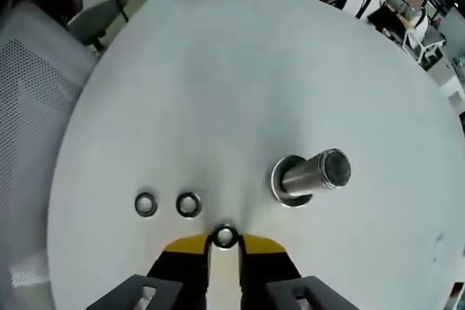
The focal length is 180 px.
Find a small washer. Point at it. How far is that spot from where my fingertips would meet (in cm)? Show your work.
Where the fingertips would meet: at (223, 239), depth ≈ 12.5 cm
Small washer: at (188, 203), depth ≈ 13.0 cm
Ahead = object depth − fingertip depth = 13.0 − 12.5 = 0.5 cm
Right of the fingertips ≈ -2.6 cm
Down from the fingertips ≈ -2.7 cm
Distance = √(ahead² + right² + down²) = √(0.5² + (-2.6)² + (-2.7)²) = 3.8 cm
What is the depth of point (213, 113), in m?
0.15
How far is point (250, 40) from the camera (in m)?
0.17
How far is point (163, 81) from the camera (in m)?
0.16
